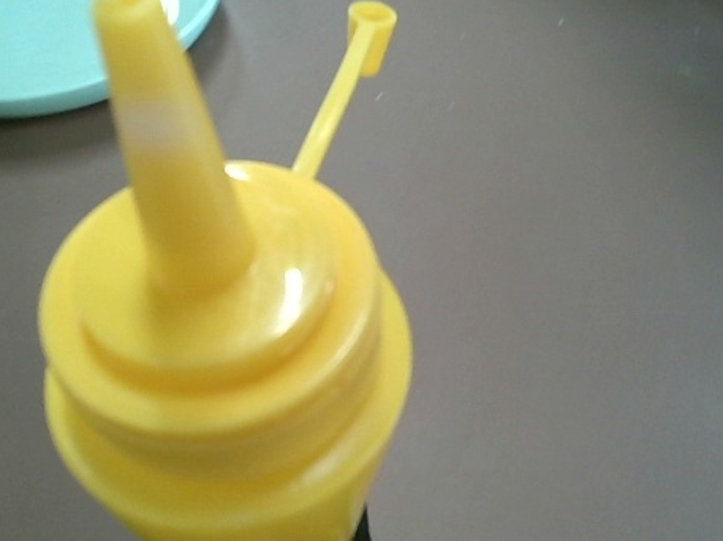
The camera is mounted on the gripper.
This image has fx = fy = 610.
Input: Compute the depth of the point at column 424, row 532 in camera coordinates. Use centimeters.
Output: 20.9 centimeters
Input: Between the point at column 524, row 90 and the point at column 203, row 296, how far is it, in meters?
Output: 0.303 meters
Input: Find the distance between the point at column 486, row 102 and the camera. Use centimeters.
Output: 32.6 centimeters
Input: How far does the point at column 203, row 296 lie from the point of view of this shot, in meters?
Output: 0.064 meters
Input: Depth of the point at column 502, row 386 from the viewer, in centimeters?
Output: 24.1 centimeters
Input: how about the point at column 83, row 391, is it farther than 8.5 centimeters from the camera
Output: no
